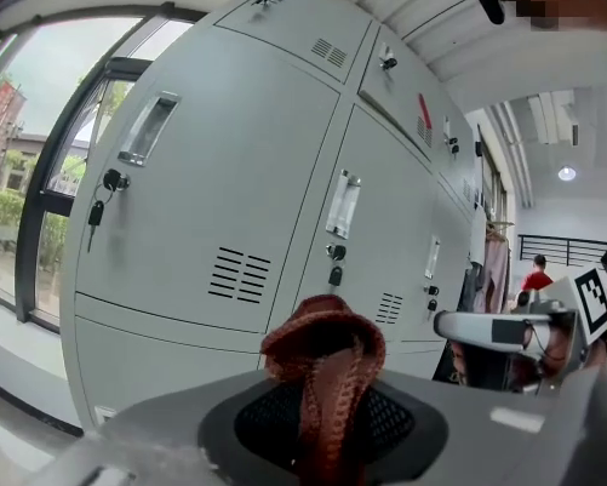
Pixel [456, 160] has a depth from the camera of 473 millimetres.
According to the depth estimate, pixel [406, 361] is 370 millimetres from the camera.
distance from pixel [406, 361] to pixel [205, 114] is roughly 638 millimetres
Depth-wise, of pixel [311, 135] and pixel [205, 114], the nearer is pixel [205, 114].
